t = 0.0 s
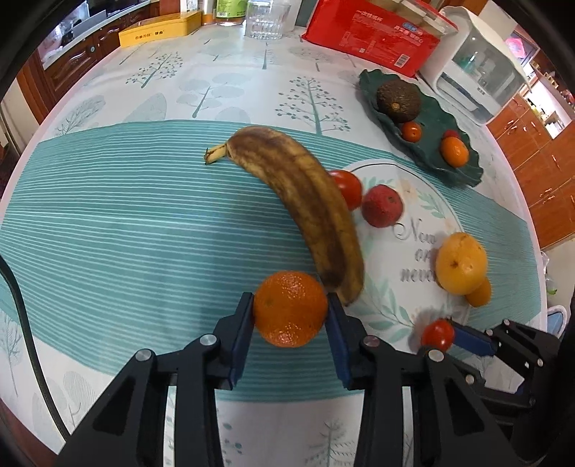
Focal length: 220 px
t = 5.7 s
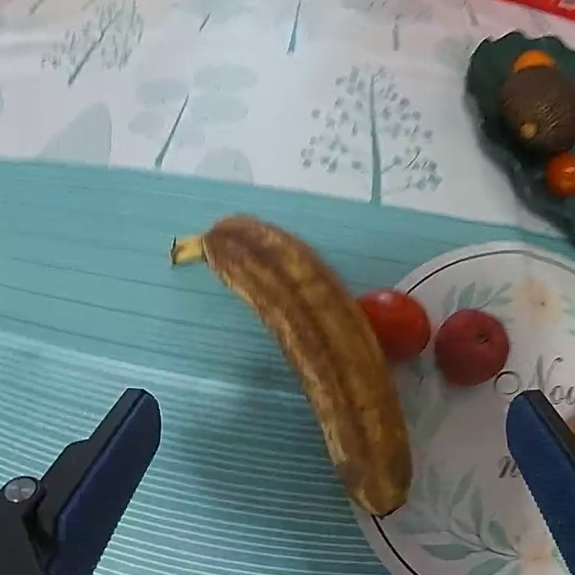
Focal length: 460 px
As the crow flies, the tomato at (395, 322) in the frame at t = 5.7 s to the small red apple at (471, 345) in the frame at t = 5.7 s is 1.4in.
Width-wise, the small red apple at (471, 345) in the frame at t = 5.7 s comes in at 1.4in.
